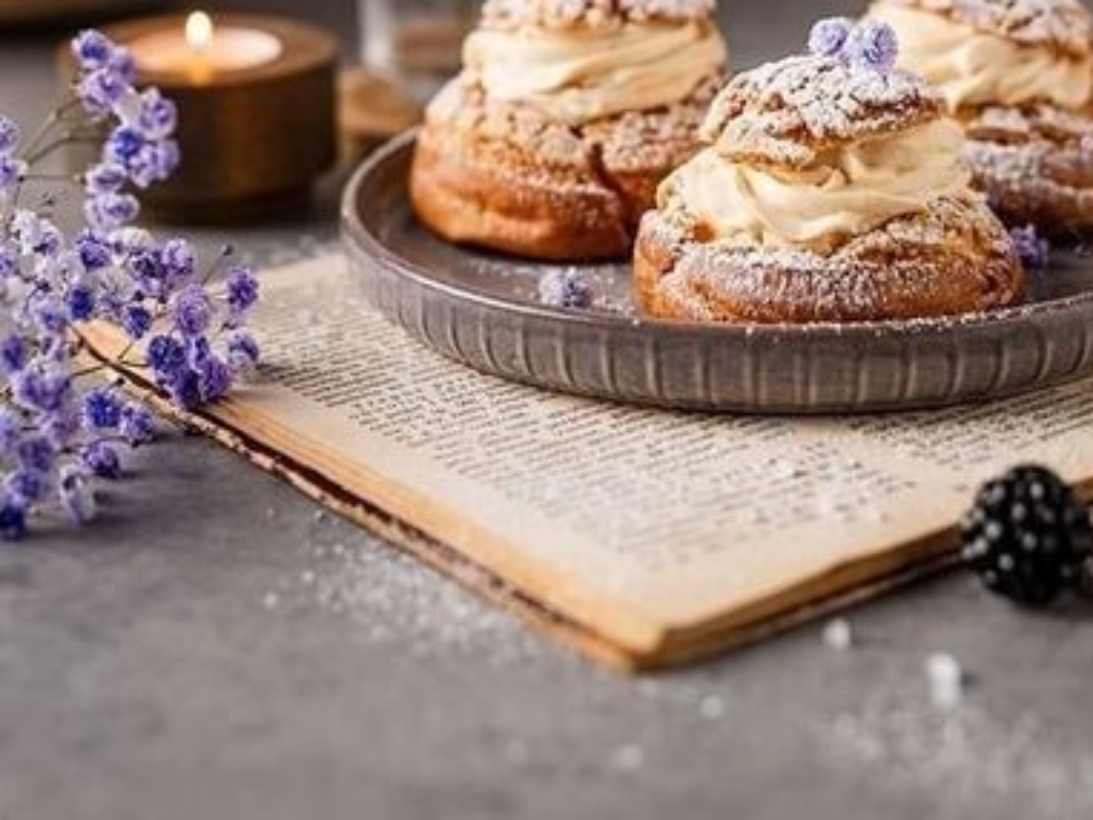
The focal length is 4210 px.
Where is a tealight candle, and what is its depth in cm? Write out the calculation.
Position in the image: (239, 110)
Edge pixels: (202, 10), (271, 210)
Size in pixels = √((271 − 202)² + (210 − 10)²) = 212 px
Physical size ≈ 5.2 cm
Depth = focal length × physical size ÷ size in pixels = 4210 × 5.2 ÷ 212 = 103.3 cm
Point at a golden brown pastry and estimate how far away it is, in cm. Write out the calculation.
Position in the image: (824, 205)
Edge pixels: (644, 219), (982, 199)
Size in pixels = √((982 − 644)² + (219 − 199)²) = 339 px
Physical size ≈ 7.1 cm
Depth = focal length × physical size ÷ size in pixels = 4210 × 7.1 ÷ 339 = 88.2 cm
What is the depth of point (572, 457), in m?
0.84
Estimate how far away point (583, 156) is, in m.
0.95
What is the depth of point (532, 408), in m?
0.87
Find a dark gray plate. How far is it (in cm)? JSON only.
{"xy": [790, 359], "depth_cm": 85.3}
